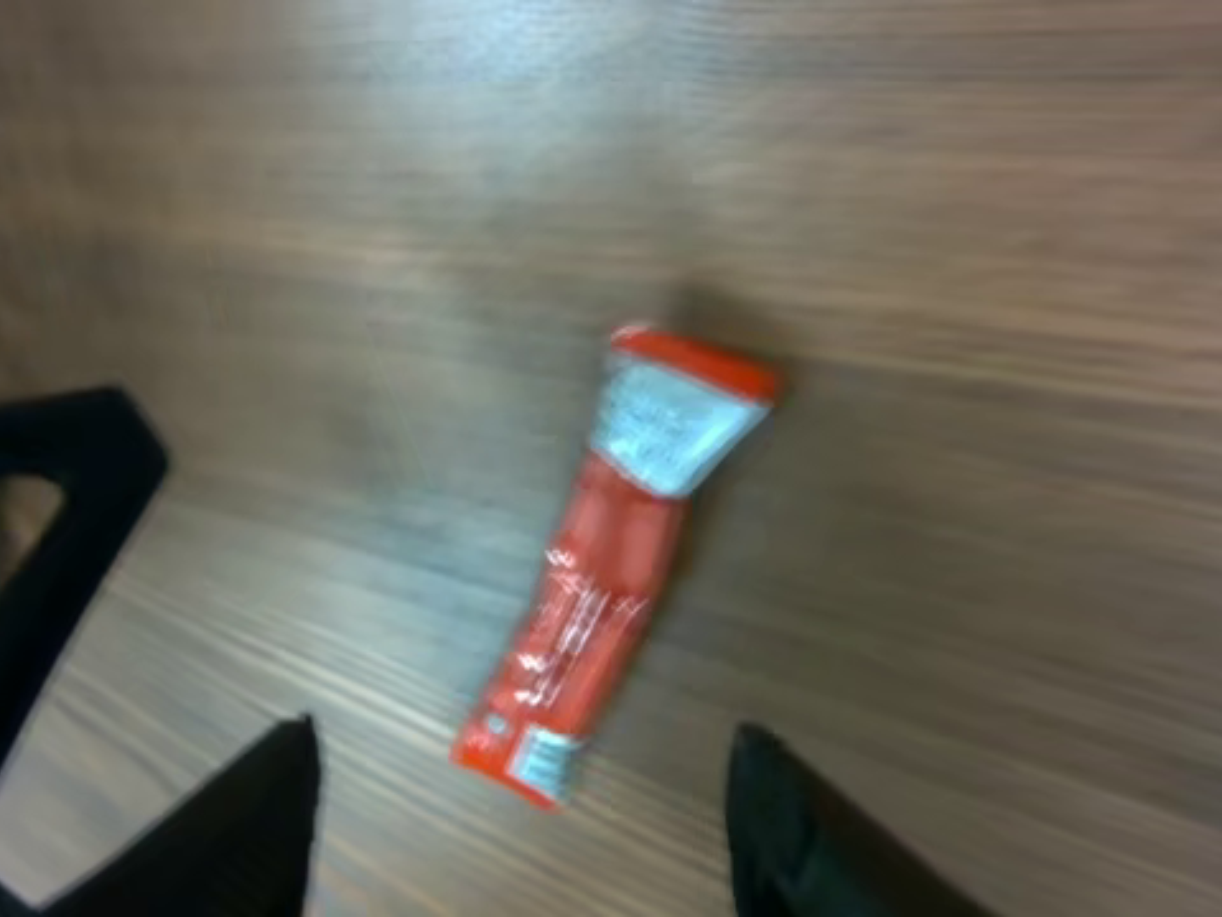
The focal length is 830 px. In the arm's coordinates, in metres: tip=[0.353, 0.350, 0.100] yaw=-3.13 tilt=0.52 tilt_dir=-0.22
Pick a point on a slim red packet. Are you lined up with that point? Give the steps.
Slim red packet: pixel (691, 393)
Spot straight below the gripper: (761, 480)
Error right in the picture ≈ -0.014 m
Error up in the picture ≈ 0.021 m
Picture right, in the arm's axes = (cos(yaw), sin(yaw)) = (cos(-3.13), sin(-3.13)) = (-1.000, -0.012)
Picture up, in the arm's axes = (-sin(yaw), cos(yaw)) = (0.012, -1.000)
Move = error right × picture right + error up × picture up = -0.014 × (-1.000, -0.012) + 0.021 × (0.012, -1.000) = (0.014, -0.021) m
Goal = tip + move = (0.353, 0.350) + (0.014, -0.021) = (0.367, 0.329) m
Length of the move = √(0.014² + (-0.021)²) = 0.025 m
Lined up (within 0.02 m)? 0.025 ≥ 0.02, so no
